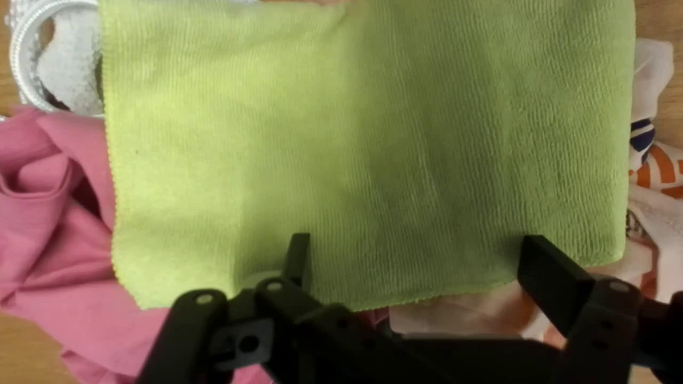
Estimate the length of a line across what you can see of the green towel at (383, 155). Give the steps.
True size ≈ 21.8 cm
Edges: (109, 155), (627, 155)
Size in the image = 627 - 109 = 518 px
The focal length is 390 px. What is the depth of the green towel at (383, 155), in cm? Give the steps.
Depth = focal length * true size / size in the image = 390 * 21.8 / 518 = 16.4 cm
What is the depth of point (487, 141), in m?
0.16
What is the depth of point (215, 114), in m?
0.17
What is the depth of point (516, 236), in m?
0.16
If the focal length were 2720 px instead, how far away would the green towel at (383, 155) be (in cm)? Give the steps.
Depth = focal length * true size / size in the image = 2720 * 21.8 / 518 = 114.5 cm
